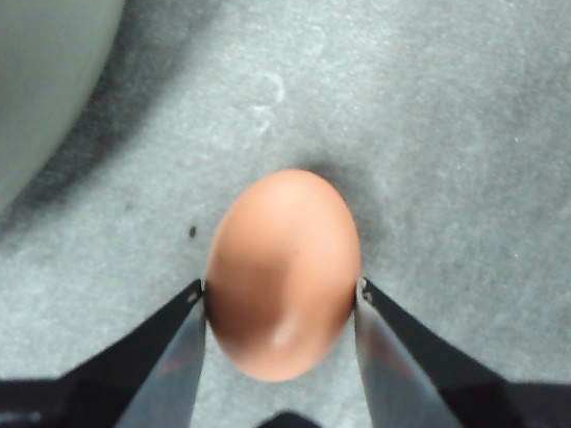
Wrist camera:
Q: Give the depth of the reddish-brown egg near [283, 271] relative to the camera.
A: 11.5 centimetres
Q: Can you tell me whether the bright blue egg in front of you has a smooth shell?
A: The egg I see is orange-brown rather than bright blue, and its shell looks smooth.
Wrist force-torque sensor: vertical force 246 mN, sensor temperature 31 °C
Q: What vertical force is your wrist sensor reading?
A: My wrist sensor reads a vertical force of 246 mN.
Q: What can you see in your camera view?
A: I see an orange-brown egg between my two gripper fingers above a mottled grey surface, with part of a pale curved object in the top left corner.
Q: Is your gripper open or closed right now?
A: My gripper is partly open, with its two fingertips on either side of an egg.
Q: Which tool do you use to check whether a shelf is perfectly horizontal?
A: A spirit level
